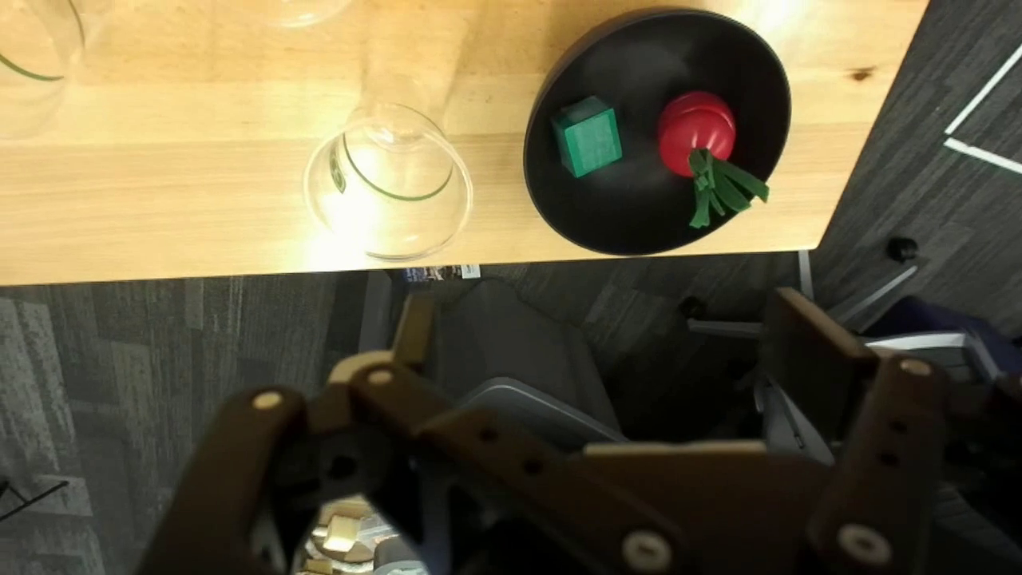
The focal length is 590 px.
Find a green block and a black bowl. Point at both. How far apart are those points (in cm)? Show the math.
Green block: at (584, 120), depth: about 39.4 cm
Black bowl: at (661, 53), depth: about 39.7 cm
Gap across the image: about 7.0 cm
Depth gap = 39.7 - 39.4 = 0.3 cm
Distance = sqrt(gap across the image^2 + depth gap^2) = sqrt(7.0^2 + 0.3^2) = 7.0 cm
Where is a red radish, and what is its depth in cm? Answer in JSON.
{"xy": [697, 118], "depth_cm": 38.7}
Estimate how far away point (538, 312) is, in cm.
179.5
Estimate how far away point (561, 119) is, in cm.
40.4
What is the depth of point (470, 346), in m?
1.503
